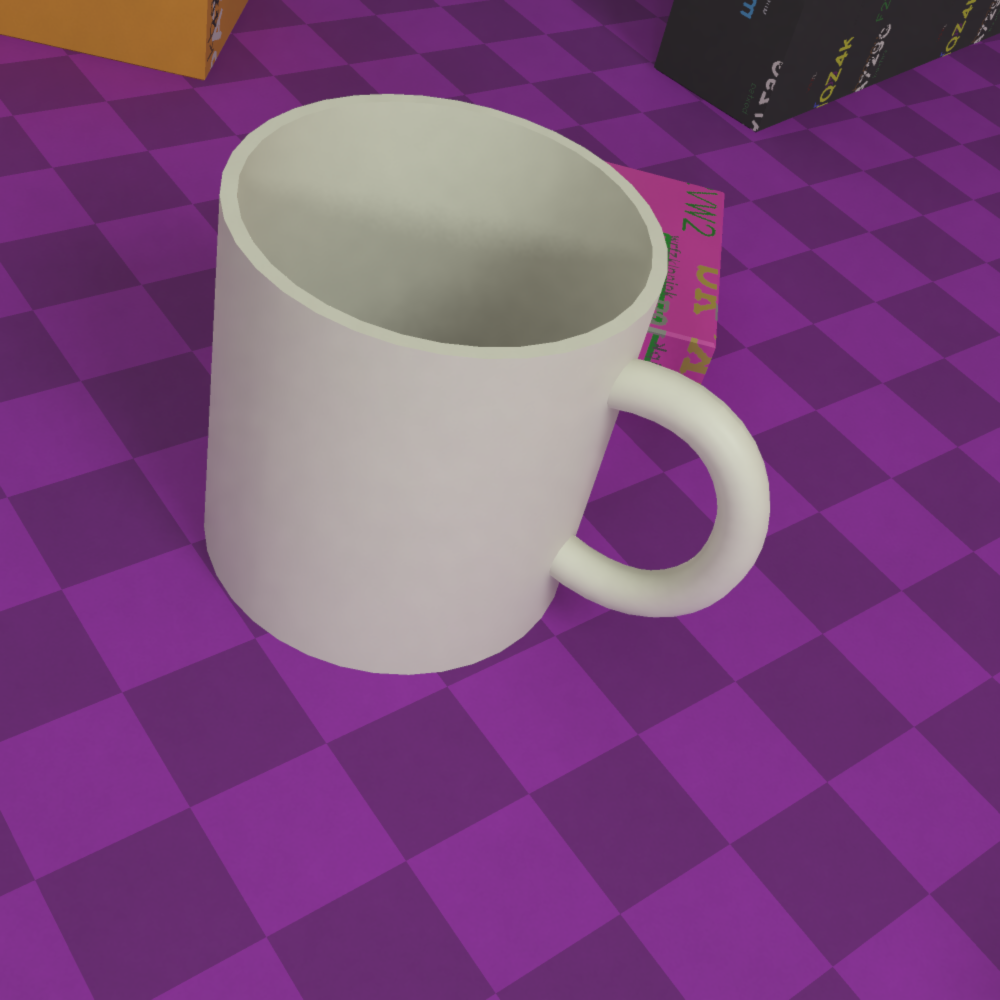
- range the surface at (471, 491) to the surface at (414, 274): 8 centimeters
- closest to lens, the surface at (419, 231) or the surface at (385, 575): The surface at (385, 575)
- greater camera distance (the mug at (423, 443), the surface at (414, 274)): The surface at (414, 274)
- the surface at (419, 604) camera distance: 26 centimeters
